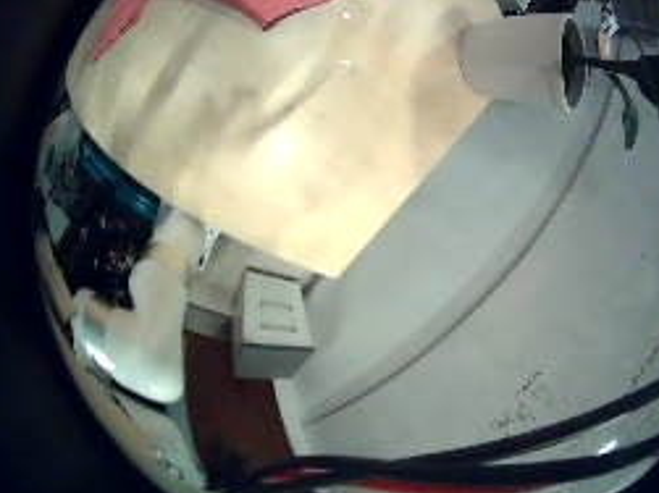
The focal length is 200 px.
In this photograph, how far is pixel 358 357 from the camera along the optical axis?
95.3 cm

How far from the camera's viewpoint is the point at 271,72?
0.714 ft

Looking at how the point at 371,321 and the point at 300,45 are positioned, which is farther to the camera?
the point at 371,321

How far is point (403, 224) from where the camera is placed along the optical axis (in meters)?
0.938

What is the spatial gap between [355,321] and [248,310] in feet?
1.927

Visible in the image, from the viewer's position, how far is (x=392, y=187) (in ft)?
1.241

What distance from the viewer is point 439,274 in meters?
0.727

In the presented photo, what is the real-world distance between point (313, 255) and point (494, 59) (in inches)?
20.48

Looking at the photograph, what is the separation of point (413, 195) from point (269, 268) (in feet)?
3.385

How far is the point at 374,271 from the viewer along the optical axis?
1015mm

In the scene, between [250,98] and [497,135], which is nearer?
[250,98]

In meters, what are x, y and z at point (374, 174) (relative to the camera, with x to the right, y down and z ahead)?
(0.081, -0.137, 0.352)

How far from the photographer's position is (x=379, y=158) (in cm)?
33.3

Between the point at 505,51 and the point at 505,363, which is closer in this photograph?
the point at 505,51

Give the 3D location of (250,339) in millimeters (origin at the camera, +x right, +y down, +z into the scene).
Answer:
(-416, 473, 979)

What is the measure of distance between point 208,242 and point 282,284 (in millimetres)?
1013

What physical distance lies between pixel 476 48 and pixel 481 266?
2.280 ft

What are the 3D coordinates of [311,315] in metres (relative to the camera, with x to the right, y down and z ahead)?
(-0.136, 0.466, 1.348)

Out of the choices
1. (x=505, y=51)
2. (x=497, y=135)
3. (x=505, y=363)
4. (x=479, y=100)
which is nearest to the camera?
(x=505, y=51)

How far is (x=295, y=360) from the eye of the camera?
3.811 ft

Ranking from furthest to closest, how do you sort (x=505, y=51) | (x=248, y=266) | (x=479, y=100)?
1. (x=248, y=266)
2. (x=479, y=100)
3. (x=505, y=51)

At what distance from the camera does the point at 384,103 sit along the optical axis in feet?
0.881

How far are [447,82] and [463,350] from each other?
82.2 cm
